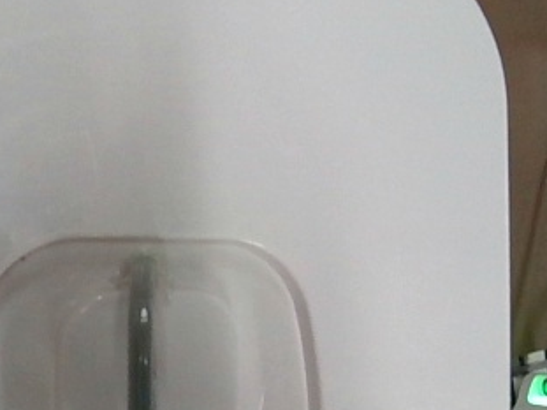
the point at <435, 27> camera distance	22.4 centimeters.
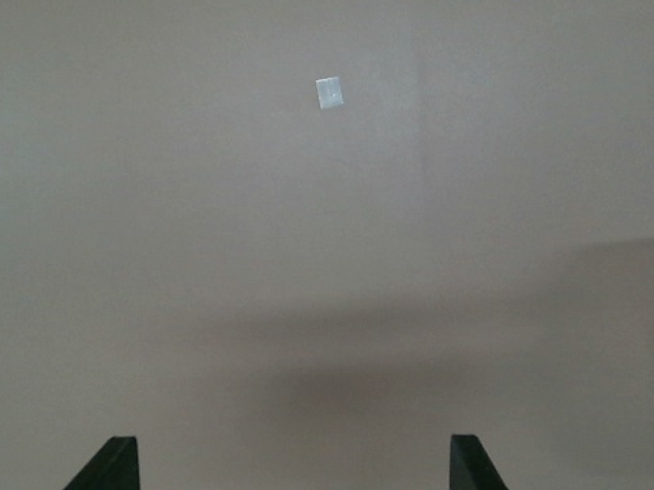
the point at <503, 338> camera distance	56.2 centimeters.
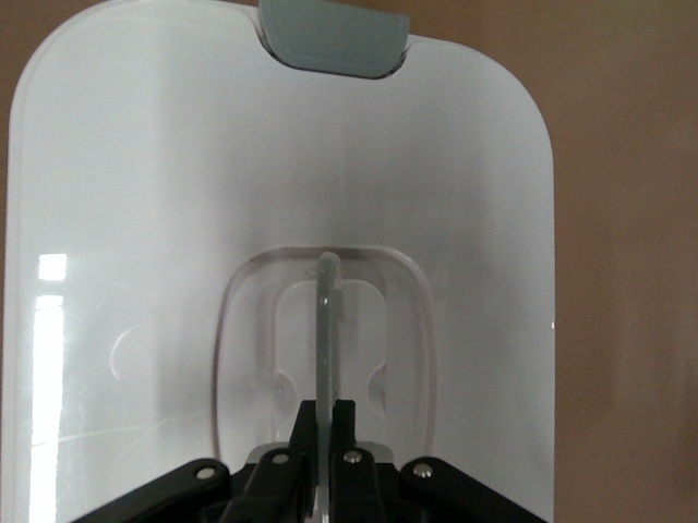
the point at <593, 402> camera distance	37.8 centimeters.
